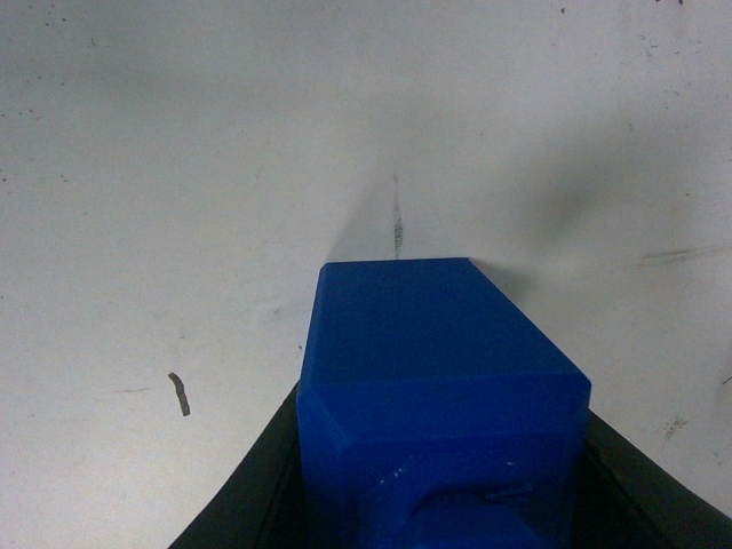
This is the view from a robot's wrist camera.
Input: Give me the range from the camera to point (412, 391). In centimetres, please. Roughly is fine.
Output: Approx. 7 centimetres
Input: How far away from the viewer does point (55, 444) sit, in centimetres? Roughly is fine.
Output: Approx. 14 centimetres
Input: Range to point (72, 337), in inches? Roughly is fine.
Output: Approx. 5 inches
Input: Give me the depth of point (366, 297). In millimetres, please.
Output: Approx. 102 millimetres
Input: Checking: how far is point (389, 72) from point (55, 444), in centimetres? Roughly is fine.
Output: Approx. 15 centimetres
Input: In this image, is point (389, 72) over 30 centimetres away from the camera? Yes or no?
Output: No
